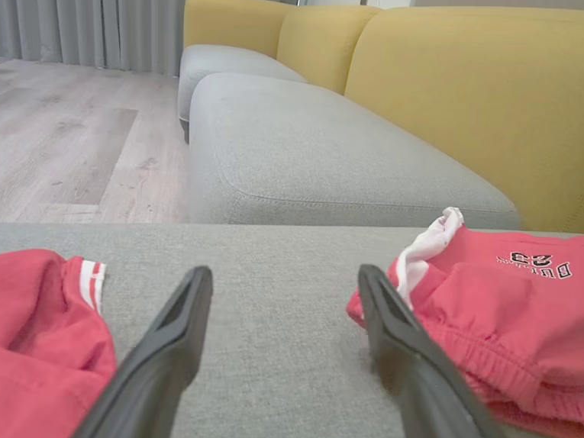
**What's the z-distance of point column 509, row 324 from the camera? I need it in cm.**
From where the picture was taken, point column 509, row 324 is about 18.5 cm away.

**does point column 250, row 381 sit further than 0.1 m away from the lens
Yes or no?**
yes

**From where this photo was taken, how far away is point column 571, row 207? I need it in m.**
The z-distance from the camera to point column 571, row 207 is 0.656 m.

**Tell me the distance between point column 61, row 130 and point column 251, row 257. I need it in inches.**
Point column 61, row 130 and point column 251, row 257 sit about 65.2 in from each other.

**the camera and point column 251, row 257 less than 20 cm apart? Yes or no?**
no

